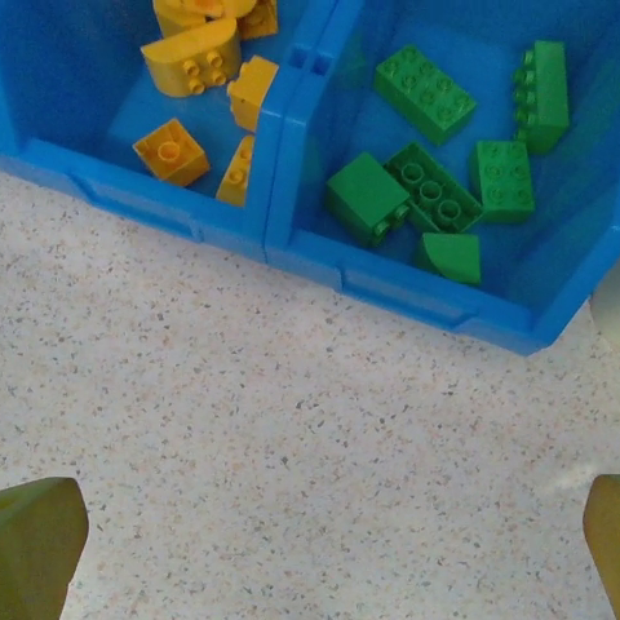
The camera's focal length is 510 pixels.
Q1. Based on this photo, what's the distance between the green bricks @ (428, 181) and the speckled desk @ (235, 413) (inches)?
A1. 7.2

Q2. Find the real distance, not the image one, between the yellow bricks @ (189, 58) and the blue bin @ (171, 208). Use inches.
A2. 4.6

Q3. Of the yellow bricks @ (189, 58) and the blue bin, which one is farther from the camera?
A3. yellow bricks

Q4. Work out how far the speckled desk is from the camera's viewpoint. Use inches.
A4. 11.3

